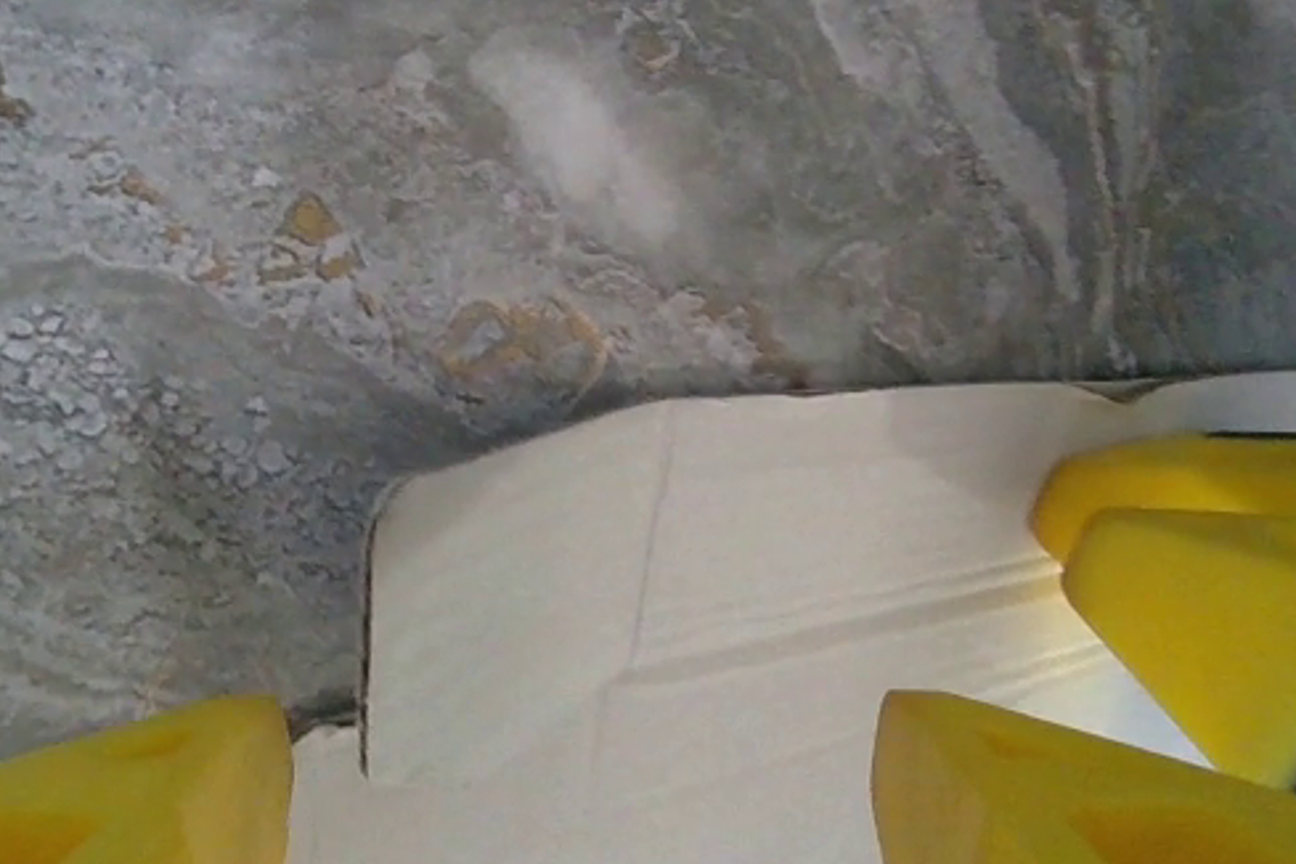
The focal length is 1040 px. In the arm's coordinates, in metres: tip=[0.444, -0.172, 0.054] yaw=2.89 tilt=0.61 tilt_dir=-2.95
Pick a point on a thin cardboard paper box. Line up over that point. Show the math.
Thin cardboard paper box: at (648, 618)
Going straight down, the gripper lands at: (508, 690)
Gap right in the image ≈ 0.017 m
Gap up in the image ≈ 0.003 m
Image right, in the arm's axes = (cos(yaw), sin(yaw)) = (cos(2.89), sin(2.89)) = (-0.969, 0.249)
Image up, in the arm's axes = (-sin(yaw), cos(yaw)) = (-0.249, -0.969)
Move = gap right × image right + gap up × image up = 0.017 × (-0.969, 0.249) + 0.003 × (-0.249, -0.969) = (-0.017, 0.001) m
Goal = tip + move = (0.444, -0.172) + (-0.017, 0.001) = (0.427, -0.171) m
Length of the move = √((-0.017)² + 0.001²) = 0.017 m
Lined up before the move (within 0.02 m)? 0.017 < 0.02, so yes
